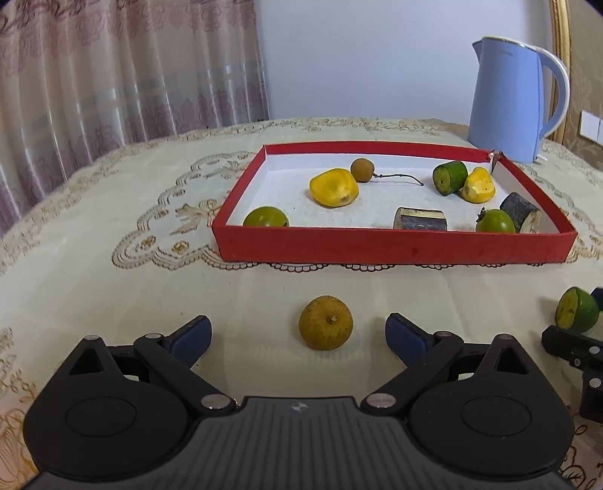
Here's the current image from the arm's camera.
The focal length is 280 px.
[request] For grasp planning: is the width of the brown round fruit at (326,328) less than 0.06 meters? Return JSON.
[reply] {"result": true}
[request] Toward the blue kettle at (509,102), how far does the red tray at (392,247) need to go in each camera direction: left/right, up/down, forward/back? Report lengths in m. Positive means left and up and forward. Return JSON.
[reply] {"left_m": -0.302, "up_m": 0.256, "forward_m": 0.153}
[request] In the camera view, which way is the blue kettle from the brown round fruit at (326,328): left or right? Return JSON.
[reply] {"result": "right"}
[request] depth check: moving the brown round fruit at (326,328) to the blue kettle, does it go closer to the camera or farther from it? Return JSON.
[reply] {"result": "farther"}
